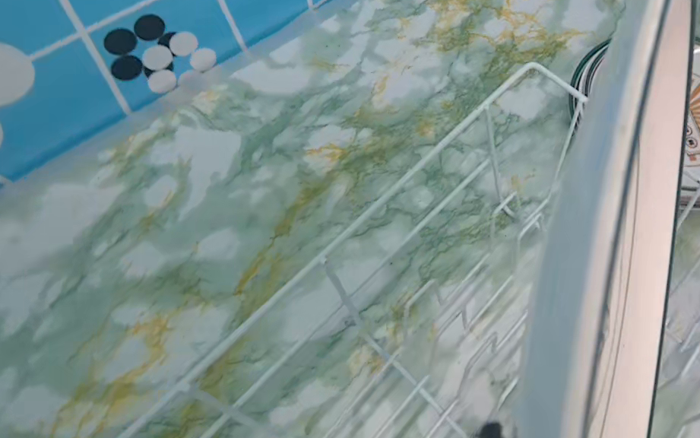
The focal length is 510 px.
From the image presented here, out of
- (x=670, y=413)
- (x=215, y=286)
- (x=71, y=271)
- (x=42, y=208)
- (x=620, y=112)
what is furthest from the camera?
(x=42, y=208)

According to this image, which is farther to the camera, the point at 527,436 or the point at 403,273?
the point at 403,273

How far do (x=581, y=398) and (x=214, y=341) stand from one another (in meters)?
0.39

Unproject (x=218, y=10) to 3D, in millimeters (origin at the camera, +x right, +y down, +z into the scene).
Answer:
(-123, -197, 557)

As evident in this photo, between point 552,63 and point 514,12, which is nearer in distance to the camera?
point 552,63

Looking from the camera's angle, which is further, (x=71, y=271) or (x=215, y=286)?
(x=71, y=271)

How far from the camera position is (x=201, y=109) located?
0.54m

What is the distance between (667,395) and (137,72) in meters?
0.54

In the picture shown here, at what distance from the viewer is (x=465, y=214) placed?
440 millimetres

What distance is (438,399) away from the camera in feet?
1.25

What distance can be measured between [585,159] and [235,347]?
0.38 m

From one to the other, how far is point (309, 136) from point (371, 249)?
0.13 m

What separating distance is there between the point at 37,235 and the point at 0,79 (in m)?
0.12

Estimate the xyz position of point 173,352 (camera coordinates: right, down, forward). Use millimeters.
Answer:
(-116, 86, 442)

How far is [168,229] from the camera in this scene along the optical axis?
1.609 ft

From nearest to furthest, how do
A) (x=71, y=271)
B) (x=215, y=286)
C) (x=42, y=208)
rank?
(x=215, y=286) < (x=71, y=271) < (x=42, y=208)

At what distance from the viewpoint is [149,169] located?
0.52 metres

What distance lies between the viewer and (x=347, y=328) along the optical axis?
0.42m

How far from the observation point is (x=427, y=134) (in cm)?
48.3

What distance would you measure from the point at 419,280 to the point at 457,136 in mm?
137

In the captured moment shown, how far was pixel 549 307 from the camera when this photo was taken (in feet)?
0.26

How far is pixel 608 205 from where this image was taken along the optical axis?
7.1 cm

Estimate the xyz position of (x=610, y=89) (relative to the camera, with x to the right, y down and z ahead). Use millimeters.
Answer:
(44, -21, 79)
